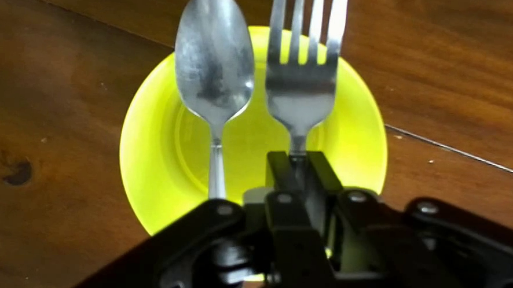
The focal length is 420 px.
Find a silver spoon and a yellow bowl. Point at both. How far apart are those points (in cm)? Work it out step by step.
Silver spoon: at (214, 55), depth ~ 16.4 cm
Yellow bowl: at (151, 153), depth ~ 20.7 cm
Offset in the image plane ~ 5.1 cm
Depth offset = 20.7 - 16.4 = 4.3 cm
Distance = sqrt(offset in the image plane**2 + depth offset**2) = sqrt(5.1**2 + 4.3**2) = 6.7 cm
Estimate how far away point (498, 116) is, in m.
0.232
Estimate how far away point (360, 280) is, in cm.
9.5
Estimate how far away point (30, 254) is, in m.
0.260
